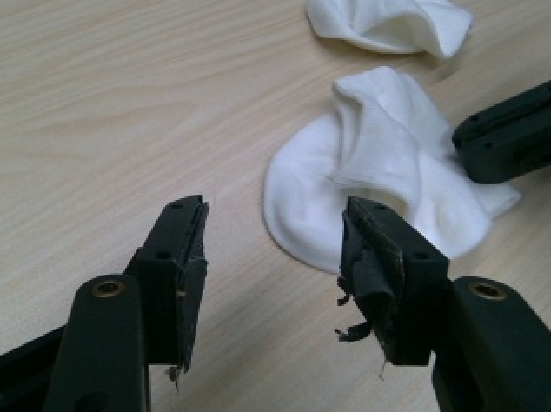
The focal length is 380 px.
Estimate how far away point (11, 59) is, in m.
0.18
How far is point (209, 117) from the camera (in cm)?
17.7
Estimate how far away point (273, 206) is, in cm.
15.4
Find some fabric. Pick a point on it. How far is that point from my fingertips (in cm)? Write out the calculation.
Where the fingertips would meet: pixel (275, 233), depth ≈ 11.4 cm
Fabric: pixel (390, 26), depth ≈ 20.7 cm
Ahead = object depth - fingertip depth = 20.7 - 11.4 = 9.3 cm
Right of the fingertips ≈ 7.2 cm
Down from the fingertips ≈ -10.8 cm
Straight-line distance = sqrt(ahead^2 + right^2 + down^2) = sqrt(9.3^2 + 7.2^2 + (-10.8)^2) = 16.0 cm
